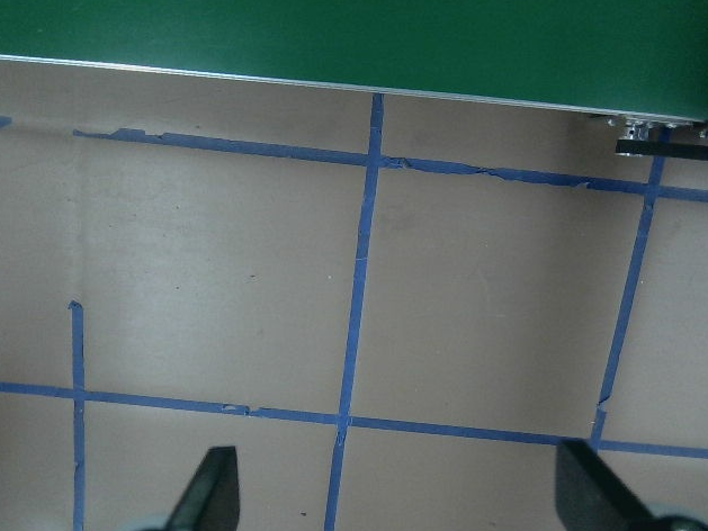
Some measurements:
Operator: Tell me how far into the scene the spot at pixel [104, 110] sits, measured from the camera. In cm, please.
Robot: Measured from the camera, the spot at pixel [104, 110] is 43.2 cm away.
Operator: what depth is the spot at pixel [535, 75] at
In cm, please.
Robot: The estimated depth of the spot at pixel [535, 75] from the camera is 35.6 cm.
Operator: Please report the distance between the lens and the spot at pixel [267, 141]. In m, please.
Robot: The camera is separated from the spot at pixel [267, 141] by 0.437 m.
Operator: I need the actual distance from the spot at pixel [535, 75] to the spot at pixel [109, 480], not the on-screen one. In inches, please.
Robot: The actual distance between the spot at pixel [535, 75] and the spot at pixel [109, 480] is close to 20.4 in.
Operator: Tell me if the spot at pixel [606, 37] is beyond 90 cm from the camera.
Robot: no
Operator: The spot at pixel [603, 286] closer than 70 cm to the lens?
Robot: yes
